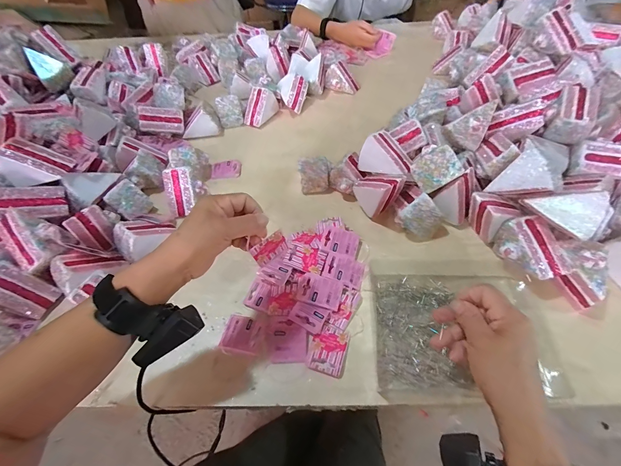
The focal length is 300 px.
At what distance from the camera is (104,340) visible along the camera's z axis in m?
0.260

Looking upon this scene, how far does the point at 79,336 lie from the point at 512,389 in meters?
0.361

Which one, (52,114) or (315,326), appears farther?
(52,114)

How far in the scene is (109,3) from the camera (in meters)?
1.353

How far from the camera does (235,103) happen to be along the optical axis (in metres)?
0.656

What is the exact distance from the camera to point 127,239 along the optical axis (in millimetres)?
422

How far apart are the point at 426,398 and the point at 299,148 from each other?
0.497m

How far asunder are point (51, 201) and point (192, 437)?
80.1cm

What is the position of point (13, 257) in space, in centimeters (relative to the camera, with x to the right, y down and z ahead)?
(-38.3, 3.2, 38.9)

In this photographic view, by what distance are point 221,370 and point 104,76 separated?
0.667m

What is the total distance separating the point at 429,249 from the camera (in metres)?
0.484

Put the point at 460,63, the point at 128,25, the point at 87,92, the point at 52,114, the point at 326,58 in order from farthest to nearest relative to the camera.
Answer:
the point at 128,25, the point at 326,58, the point at 460,63, the point at 87,92, the point at 52,114

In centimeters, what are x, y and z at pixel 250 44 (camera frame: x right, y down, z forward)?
(-15.7, -49.4, 79.1)

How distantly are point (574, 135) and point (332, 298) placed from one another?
1.577ft

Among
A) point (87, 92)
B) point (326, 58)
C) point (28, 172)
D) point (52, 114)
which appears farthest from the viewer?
point (326, 58)

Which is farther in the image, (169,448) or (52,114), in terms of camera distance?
(169,448)

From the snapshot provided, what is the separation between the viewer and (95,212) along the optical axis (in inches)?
16.40

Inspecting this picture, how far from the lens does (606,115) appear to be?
0.573m

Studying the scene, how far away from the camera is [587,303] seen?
39.6cm

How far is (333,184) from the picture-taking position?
545 millimetres

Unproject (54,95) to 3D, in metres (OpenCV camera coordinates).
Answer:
(-0.473, -0.253, 0.558)

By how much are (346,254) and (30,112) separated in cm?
52.9

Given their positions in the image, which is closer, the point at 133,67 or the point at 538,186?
the point at 538,186
